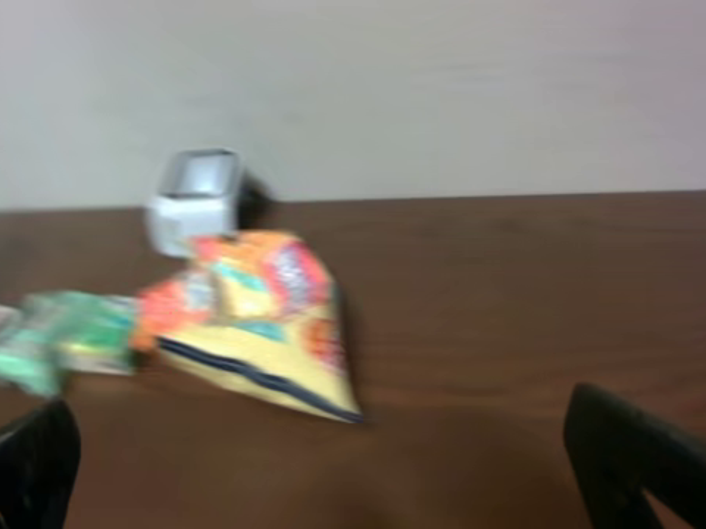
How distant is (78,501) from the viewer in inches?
10.67

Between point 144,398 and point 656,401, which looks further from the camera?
point 144,398

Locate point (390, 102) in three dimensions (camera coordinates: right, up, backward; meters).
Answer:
(0.042, 0.186, -0.551)

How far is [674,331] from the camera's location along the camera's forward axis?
369 millimetres

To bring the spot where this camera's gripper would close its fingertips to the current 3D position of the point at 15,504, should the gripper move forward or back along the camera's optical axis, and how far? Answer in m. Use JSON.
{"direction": "back", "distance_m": 0.025}

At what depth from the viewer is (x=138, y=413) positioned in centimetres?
32.8

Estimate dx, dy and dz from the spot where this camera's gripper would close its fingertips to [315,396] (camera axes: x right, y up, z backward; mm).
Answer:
(-15, -45, -192)

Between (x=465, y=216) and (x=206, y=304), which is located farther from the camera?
(x=465, y=216)

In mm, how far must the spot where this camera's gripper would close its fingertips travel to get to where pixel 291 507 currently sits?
199

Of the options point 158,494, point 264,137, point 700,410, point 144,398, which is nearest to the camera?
point 158,494

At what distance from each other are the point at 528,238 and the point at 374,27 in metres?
0.276

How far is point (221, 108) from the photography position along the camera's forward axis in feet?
1.884

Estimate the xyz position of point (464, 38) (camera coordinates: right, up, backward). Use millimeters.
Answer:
(116, 237, -510)

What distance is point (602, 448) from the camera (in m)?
0.087

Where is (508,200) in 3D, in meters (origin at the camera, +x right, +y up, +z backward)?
(0.183, 0.076, -0.585)

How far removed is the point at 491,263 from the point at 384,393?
195mm

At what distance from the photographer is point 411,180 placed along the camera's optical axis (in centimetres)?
59.8

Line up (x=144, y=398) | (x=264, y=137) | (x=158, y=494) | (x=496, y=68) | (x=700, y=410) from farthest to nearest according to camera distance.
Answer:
(x=264, y=137)
(x=496, y=68)
(x=144, y=398)
(x=700, y=410)
(x=158, y=494)

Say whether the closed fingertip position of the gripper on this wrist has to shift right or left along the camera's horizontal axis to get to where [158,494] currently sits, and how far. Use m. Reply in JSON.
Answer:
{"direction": "left", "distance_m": 0.107}

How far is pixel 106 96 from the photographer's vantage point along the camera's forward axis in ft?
1.905

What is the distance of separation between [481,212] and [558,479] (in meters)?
0.344

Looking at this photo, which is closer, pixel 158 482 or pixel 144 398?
pixel 158 482

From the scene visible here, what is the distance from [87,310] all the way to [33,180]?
15.49 inches

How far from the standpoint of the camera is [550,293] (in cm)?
41.8

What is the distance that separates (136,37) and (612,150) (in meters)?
0.563

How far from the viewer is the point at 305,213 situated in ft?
1.965

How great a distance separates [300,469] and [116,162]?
522mm
